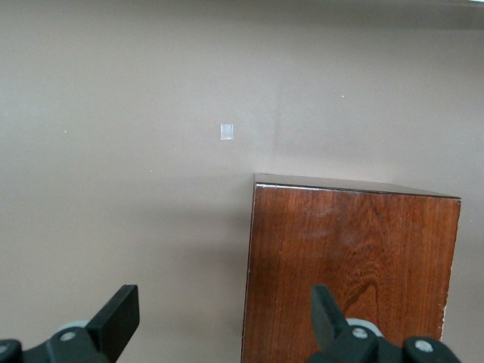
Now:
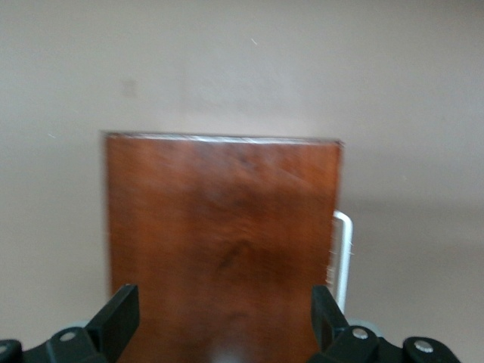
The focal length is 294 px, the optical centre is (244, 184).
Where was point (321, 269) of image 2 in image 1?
[437, 308]
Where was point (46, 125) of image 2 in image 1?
[147, 162]
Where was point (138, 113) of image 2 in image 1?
[234, 155]
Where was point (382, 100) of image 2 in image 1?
[453, 151]
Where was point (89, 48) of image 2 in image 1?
[194, 95]
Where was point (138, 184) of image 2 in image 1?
[282, 228]
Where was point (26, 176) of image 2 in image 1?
[123, 207]
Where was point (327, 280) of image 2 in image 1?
[443, 319]
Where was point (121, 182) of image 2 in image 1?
[267, 226]
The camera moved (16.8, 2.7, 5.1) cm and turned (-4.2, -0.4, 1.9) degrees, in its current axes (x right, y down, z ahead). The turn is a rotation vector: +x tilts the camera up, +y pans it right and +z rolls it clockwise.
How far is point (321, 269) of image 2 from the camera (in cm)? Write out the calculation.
In image 1: (437, 308)
Lens distortion: small
With the camera's turn undone = (437, 308) rotated by (4.2, 0.4, -1.9) degrees = (438, 278)
Disparity in x = 438 − 321 = 117 px
Pixels from centre = 438 − 244 = 194 px
Depth = (focal length × move right − pixels from centre × move ahead) / disparity = (294 × 16.8 − 194 × 5.1) / 117 = (4939.2 − 989.4) / 117 = 3949.8 / 117 = 33.8 cm
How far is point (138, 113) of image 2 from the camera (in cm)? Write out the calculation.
In image 1: (234, 155)
Lens distortion: small
With the camera's turn undone = (234, 155) rotated by (4.2, 0.4, -1.9) degrees = (235, 133)
Disparity in x = 235 − 138 = 97 px
Pixels from centre = 235 − 244 = -9 px
Depth = (focal length × move right − pixels from centre × move ahead) / disparity = (294 × 16.8 − (-9) × 5.1) / 97 = (4939.2 − (-45.9)) / 97 = 4985.1 / 97 = 51.4 cm
